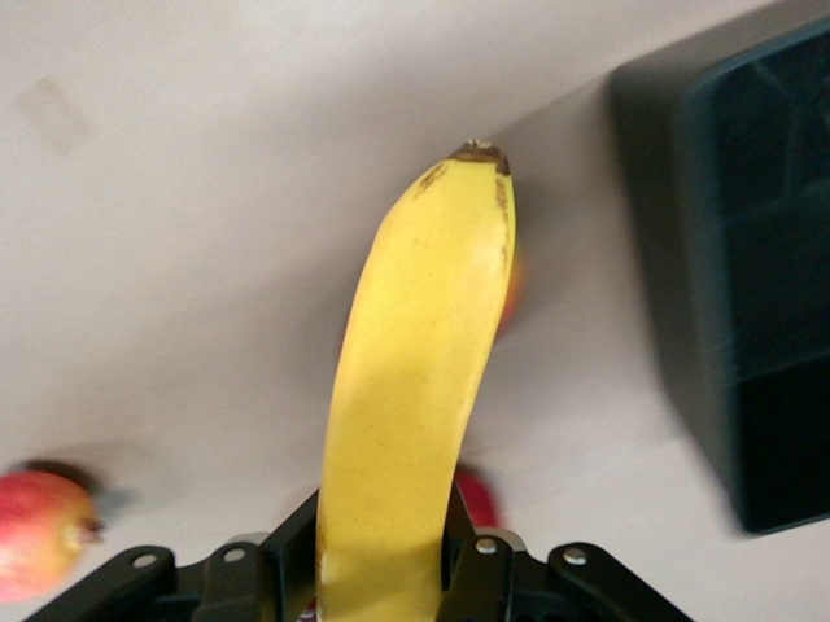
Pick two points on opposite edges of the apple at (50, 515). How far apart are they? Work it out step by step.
Physical span ≈ 7.2 cm
Endpoints: (50, 473), (50, 591)
Apparent span = 591 − 473 = 118 px
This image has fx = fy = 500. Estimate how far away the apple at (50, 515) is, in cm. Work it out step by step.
Depth = focal length × physical span / apparent span = 500 × 7.2 / 118 = 30.5 cm
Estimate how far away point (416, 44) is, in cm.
23.1
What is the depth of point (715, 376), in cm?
21.4
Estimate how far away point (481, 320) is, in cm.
10.9
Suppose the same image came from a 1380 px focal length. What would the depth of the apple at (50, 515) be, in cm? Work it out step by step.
Depth = focal length × physical span / apparent span = 1380 × 7.2 / 118 = 84.2 cm
